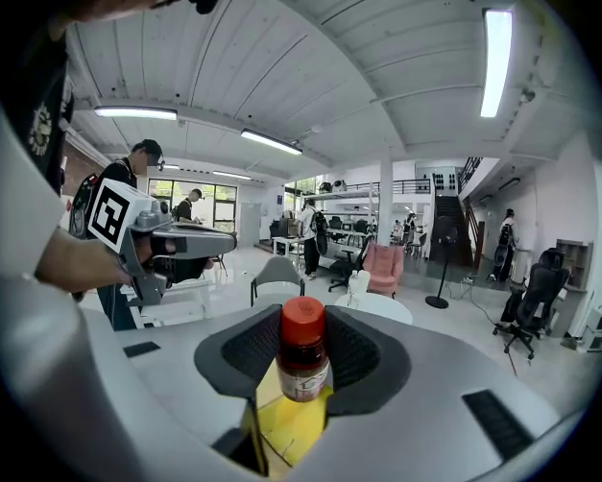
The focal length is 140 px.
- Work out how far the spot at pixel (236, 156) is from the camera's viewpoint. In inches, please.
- About 140.8 in
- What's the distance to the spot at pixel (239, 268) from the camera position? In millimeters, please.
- About 3543 mm
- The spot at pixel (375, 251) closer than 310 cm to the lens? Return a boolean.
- True
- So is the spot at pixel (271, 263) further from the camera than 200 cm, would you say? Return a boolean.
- False
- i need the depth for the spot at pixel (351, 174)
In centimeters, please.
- About 555.9 cm
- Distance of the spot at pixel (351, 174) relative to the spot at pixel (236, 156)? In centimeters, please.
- About 443.4 cm
